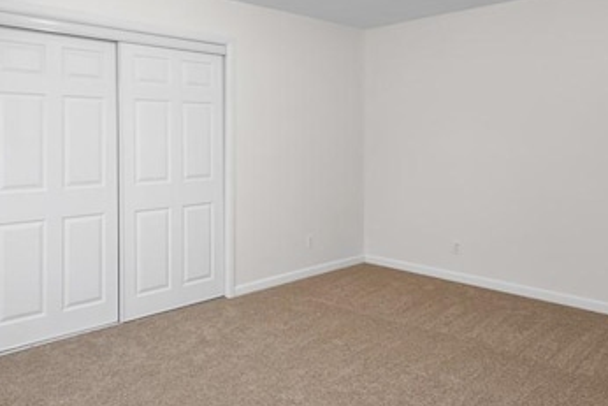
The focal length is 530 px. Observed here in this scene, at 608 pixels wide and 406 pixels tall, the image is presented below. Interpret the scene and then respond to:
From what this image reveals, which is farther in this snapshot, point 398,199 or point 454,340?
point 398,199

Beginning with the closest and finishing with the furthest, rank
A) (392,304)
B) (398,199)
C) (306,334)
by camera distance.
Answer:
(306,334) < (392,304) < (398,199)

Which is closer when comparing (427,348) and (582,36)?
(427,348)

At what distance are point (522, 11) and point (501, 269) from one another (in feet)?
7.17

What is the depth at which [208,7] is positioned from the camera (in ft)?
13.1

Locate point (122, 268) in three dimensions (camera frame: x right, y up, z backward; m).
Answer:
(-1.32, -0.46, -3.75)

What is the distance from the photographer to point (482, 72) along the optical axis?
4.79 m

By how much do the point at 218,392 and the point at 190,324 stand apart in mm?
1053

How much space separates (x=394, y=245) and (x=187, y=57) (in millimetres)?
2855

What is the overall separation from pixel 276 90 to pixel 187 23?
1.08 m

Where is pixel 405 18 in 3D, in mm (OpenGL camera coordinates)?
(951, 1772, -5036)

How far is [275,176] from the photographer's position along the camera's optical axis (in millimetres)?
4735

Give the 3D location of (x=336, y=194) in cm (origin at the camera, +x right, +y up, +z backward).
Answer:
(30, 11, -538)

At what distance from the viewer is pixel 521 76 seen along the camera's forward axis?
180 inches

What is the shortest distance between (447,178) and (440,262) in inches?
31.4

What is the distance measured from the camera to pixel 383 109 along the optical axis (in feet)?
17.9

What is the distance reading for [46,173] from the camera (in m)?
3.27

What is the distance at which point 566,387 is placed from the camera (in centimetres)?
307

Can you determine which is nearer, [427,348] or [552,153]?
[427,348]

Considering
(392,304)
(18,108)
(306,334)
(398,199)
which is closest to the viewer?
(18,108)

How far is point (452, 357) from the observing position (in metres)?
3.41

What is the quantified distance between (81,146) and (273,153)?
1768mm

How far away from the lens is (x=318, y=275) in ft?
17.1
